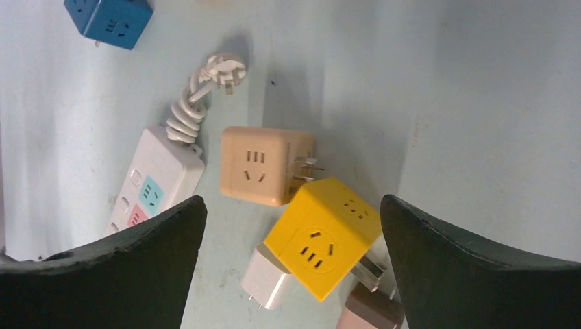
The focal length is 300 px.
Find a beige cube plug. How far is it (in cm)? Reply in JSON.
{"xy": [267, 166], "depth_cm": 21.2}
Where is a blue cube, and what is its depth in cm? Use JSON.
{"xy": [109, 20], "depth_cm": 32.4}
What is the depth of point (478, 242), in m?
0.084
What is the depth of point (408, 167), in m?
0.219
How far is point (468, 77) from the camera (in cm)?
19.7
